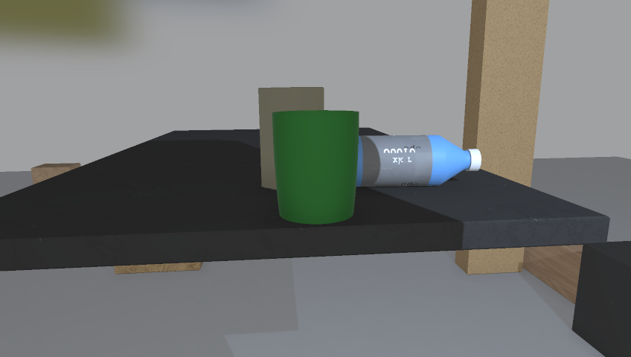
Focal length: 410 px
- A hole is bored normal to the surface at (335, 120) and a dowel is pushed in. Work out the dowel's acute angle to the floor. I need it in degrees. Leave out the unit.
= 0
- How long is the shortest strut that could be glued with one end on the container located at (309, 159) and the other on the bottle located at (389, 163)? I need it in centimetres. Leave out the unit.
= 6
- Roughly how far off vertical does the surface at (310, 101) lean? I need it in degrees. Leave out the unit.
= 0
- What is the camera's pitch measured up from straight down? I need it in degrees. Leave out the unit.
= 78
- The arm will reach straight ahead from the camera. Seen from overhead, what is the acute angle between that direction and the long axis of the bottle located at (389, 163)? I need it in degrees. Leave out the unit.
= 89
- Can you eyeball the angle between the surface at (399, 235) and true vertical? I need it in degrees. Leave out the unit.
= 0
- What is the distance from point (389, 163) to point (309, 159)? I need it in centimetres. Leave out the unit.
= 17
